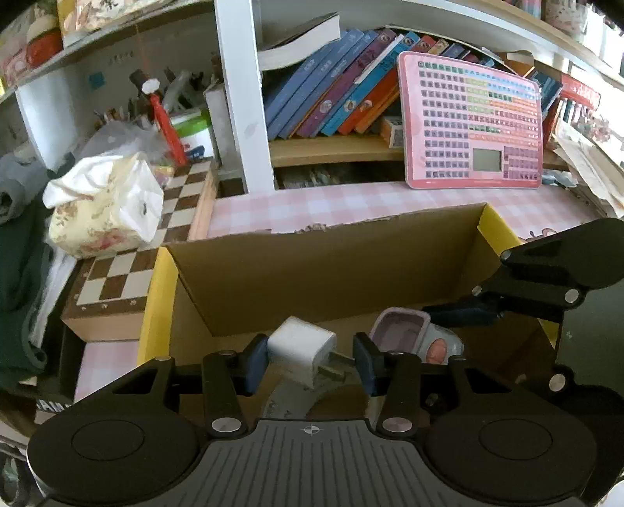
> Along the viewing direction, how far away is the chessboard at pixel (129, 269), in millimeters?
253 millimeters
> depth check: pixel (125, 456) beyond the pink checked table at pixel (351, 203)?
no
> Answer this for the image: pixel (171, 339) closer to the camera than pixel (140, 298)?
yes
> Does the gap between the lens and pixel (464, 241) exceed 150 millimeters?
yes
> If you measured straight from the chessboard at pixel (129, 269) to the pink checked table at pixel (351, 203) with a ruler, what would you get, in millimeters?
290 millimeters
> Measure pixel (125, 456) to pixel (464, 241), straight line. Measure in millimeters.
242 millimeters
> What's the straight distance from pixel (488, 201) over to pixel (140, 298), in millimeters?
488 millimeters
